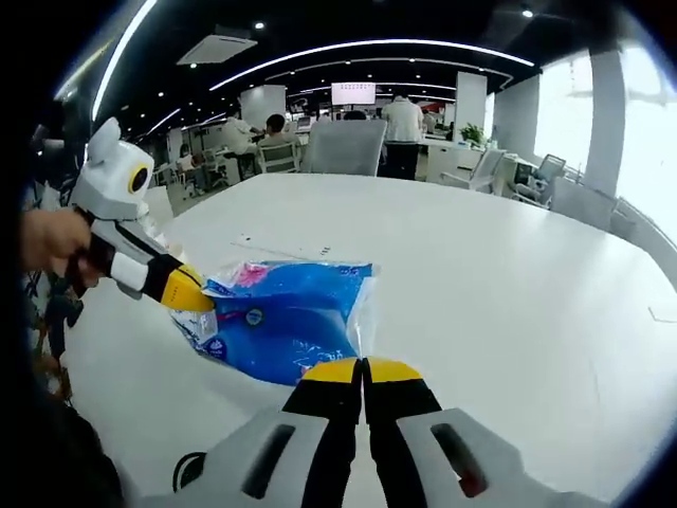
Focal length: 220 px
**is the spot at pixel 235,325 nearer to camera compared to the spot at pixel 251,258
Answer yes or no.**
yes

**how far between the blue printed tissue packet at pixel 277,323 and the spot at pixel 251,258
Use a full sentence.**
Going straight from the blue printed tissue packet at pixel 277,323 to the spot at pixel 251,258 covers 32.0 centimetres.

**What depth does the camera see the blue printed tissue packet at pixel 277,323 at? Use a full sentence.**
In camera coordinates, the blue printed tissue packet at pixel 277,323 has a depth of 13.8 centimetres.

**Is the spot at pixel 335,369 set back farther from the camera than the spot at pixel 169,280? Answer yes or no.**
no

